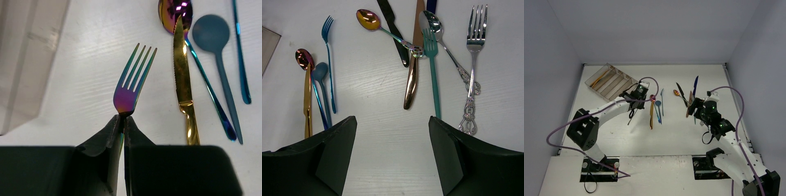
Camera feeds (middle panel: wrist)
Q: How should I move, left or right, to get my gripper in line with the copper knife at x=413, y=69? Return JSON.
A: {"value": "right"}
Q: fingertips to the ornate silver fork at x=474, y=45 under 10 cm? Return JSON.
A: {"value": false}
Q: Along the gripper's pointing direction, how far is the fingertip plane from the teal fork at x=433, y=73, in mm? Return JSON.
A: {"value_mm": 122}
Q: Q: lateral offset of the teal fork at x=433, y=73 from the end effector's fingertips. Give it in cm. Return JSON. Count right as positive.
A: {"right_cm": 6.8}
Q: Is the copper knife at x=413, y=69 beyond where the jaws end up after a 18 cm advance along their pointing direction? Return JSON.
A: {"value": false}
